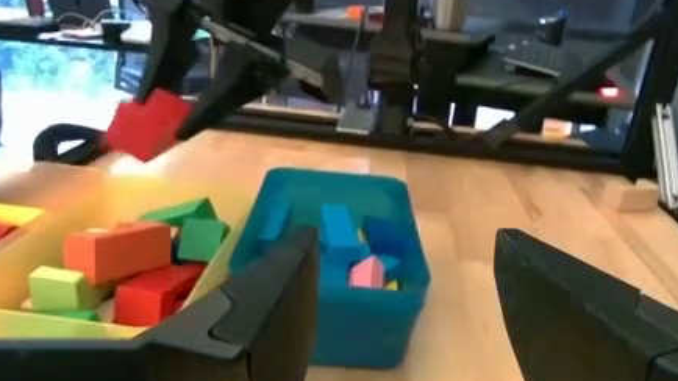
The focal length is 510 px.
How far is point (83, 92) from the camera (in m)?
3.102
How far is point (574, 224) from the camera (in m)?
0.569
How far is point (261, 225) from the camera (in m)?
0.409
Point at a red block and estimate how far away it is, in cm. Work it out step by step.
Position in the image: (124, 252)
Edges: (64, 263), (171, 244)
Apparent size = sqrt((171 - 64)^2 + (263 - 244)^2) = 109 px
True size ≈ 6.8 cm
Depth = focal length * true size / apparent size = 510 * 6.8 / 109 = 31.8 cm
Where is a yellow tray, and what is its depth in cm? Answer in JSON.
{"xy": [124, 192], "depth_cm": 42.2}
